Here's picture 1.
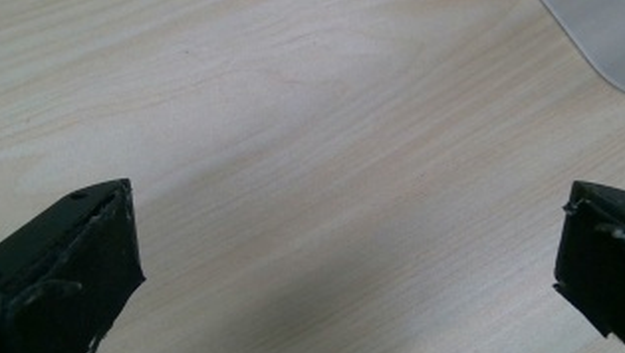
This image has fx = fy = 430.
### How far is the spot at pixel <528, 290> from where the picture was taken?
15.9 cm

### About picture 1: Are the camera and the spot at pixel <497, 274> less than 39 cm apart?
yes

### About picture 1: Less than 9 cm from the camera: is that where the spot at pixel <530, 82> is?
no

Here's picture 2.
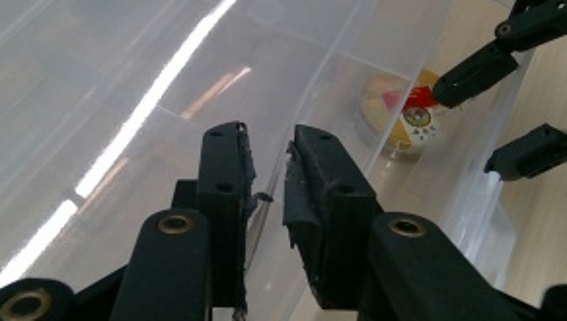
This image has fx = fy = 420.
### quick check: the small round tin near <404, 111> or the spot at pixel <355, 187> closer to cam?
the spot at pixel <355, 187>

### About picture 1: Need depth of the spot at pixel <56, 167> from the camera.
15.7 cm

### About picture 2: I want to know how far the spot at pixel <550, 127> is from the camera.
20.3 cm

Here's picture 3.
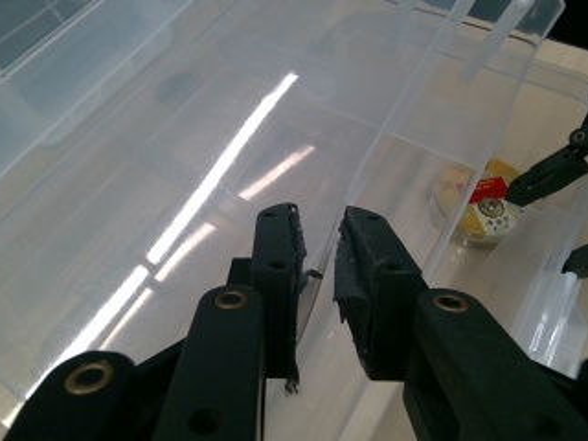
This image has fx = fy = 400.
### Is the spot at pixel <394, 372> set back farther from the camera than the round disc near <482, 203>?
no

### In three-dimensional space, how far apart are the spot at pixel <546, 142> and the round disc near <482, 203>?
12.2 cm

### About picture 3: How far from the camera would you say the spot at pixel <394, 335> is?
8.0 cm

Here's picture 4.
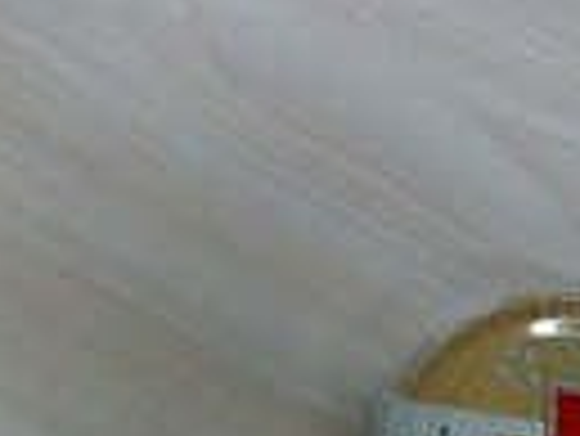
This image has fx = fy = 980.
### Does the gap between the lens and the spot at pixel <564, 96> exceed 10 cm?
yes

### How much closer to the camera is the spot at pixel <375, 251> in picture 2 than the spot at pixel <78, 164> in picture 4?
12.8 cm

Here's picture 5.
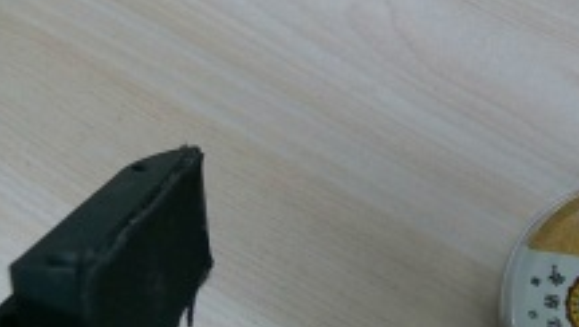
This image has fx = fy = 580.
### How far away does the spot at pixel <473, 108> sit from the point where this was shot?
18.4 cm

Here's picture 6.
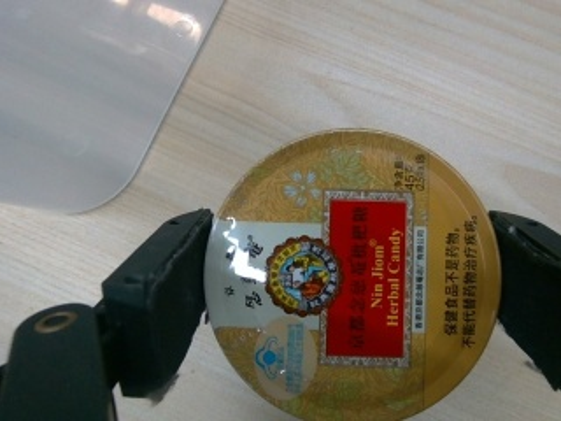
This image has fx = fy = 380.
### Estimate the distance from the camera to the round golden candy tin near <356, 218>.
7.6 cm

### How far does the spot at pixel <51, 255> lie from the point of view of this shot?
15.5 cm

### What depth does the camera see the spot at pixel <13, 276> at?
15.4 cm

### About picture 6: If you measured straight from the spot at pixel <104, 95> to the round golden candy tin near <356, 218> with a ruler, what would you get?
13.3 cm

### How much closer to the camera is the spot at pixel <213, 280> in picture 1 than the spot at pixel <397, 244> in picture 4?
5.5 cm

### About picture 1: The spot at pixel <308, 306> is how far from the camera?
15.2 cm

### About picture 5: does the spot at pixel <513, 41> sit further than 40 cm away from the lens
no

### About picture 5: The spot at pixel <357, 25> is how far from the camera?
19.8 cm

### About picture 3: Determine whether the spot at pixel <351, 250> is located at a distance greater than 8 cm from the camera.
yes

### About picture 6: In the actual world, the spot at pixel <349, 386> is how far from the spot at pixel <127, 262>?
4.8 cm

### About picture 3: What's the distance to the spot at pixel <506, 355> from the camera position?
5.9 cm

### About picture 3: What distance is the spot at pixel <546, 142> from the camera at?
35.7 cm

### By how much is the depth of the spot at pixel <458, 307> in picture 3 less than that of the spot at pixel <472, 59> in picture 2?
16.4 cm

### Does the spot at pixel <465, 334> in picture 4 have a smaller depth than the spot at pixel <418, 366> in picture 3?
no

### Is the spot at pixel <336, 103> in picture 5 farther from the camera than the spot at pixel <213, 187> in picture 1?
yes

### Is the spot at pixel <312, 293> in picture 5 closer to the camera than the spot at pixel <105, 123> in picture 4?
yes

